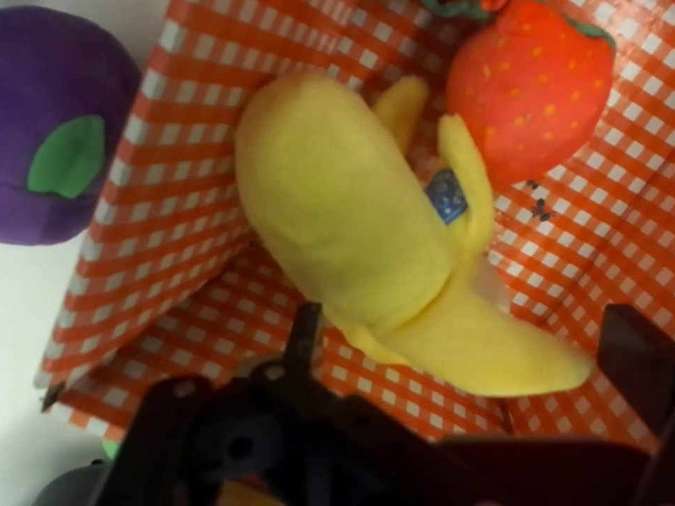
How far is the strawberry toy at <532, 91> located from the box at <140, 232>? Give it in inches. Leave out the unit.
4.3
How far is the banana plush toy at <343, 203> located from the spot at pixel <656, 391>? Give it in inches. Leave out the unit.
3.7
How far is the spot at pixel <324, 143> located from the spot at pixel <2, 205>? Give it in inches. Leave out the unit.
4.2
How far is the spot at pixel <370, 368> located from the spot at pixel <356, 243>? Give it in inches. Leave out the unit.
3.1
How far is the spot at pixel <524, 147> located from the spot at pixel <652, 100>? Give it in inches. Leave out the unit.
3.1
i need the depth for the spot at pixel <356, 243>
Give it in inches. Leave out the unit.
5.6
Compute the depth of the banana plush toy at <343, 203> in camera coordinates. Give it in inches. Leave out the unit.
5.5
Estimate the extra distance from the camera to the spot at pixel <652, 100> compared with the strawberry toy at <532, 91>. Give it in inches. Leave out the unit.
1.9
